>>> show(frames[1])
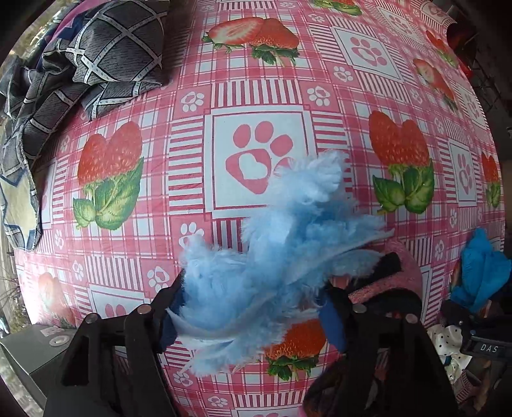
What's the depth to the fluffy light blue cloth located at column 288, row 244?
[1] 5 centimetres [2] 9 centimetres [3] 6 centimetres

2

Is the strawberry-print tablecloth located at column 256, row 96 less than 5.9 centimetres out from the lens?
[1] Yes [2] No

2

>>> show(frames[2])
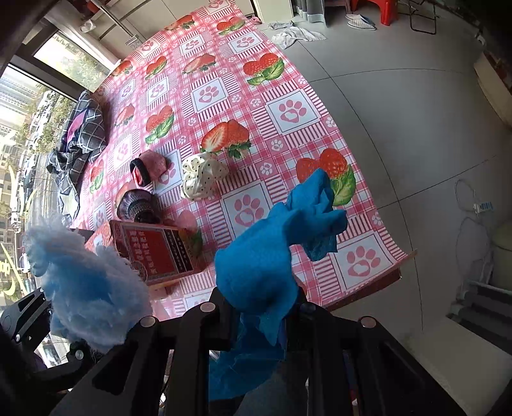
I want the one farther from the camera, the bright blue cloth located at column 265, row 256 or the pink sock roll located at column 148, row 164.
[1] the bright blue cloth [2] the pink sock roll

2

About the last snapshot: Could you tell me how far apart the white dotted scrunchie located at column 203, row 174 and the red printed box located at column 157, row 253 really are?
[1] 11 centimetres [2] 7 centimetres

1

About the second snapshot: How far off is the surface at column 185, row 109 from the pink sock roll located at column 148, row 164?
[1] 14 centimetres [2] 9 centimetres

1

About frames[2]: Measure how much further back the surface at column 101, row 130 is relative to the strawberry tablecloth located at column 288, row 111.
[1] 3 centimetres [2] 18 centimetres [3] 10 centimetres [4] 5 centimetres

3

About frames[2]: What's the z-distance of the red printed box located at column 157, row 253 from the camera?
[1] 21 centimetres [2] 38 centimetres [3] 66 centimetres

1

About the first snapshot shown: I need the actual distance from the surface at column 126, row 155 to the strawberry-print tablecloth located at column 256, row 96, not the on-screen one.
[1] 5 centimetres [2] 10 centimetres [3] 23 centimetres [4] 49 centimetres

2

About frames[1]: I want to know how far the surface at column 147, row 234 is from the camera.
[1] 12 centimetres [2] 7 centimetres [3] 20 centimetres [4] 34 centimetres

1

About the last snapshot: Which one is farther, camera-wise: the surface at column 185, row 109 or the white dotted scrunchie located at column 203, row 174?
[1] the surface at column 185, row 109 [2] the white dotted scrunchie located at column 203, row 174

1

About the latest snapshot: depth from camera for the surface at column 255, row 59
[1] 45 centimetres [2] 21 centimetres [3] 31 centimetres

3

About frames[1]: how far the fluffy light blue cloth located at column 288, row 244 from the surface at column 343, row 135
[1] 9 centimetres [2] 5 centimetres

1

